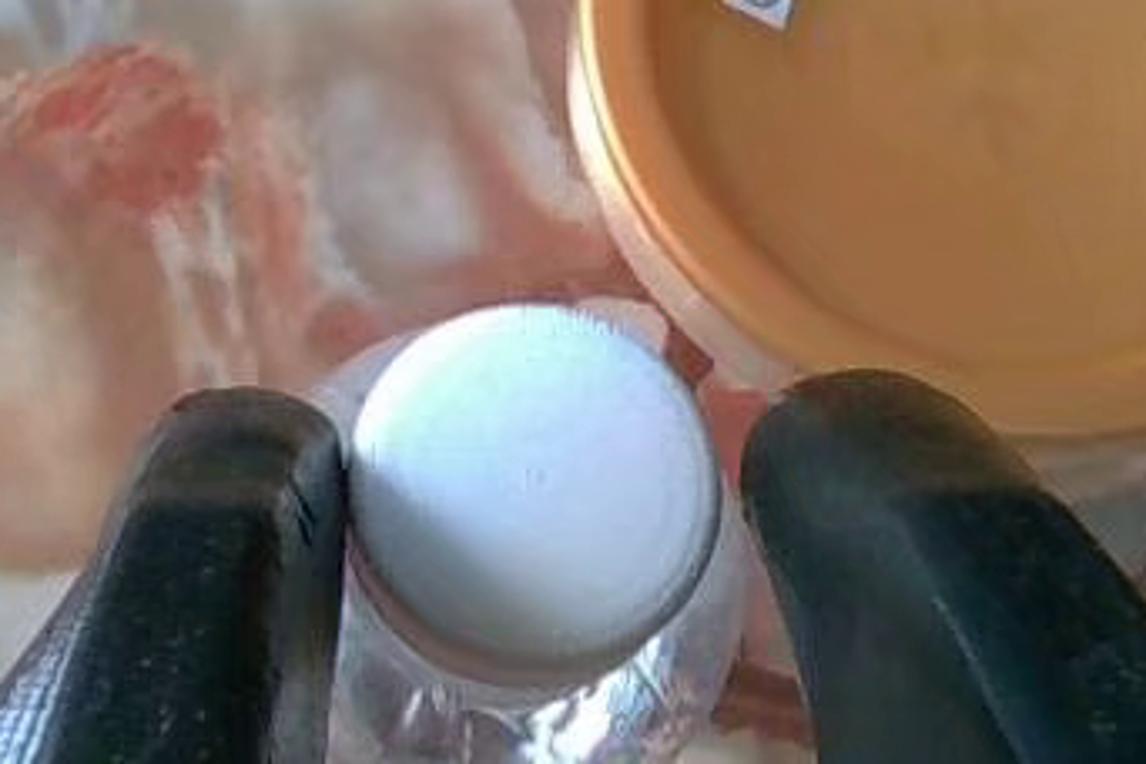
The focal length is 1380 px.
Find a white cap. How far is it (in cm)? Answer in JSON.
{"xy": [531, 454], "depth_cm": 9.8}
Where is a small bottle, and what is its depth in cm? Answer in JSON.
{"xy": [547, 531], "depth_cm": 9.7}
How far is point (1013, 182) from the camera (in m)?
0.211
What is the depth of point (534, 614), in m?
0.095
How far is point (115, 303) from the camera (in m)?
0.249
